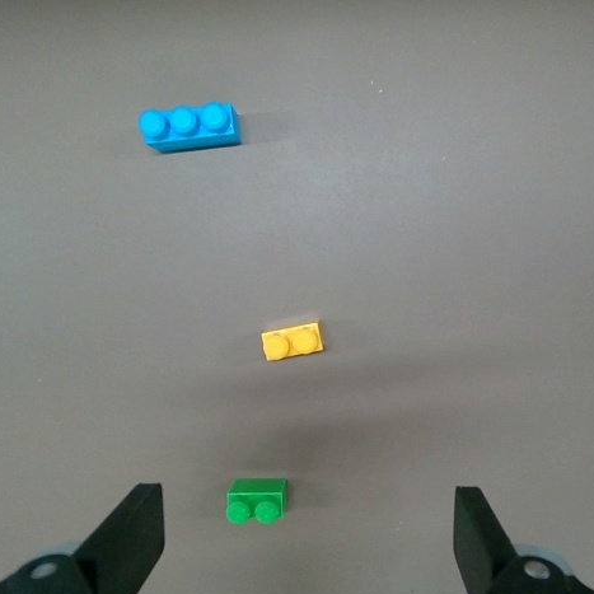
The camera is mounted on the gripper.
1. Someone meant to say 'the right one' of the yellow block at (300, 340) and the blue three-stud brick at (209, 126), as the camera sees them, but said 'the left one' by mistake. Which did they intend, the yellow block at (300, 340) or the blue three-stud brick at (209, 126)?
the yellow block
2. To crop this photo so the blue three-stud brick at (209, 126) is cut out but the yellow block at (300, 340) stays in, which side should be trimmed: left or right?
left
